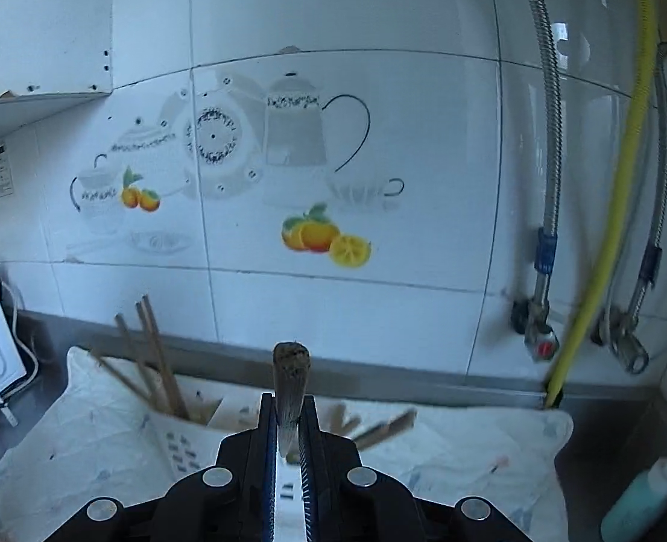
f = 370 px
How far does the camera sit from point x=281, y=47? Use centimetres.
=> 34.0 cm
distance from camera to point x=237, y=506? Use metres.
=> 0.065 m
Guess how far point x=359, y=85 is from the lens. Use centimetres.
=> 34.3 cm
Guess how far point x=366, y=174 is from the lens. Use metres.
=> 0.375 m
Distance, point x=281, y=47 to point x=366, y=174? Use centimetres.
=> 16.5 cm
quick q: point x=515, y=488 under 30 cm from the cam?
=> Nope
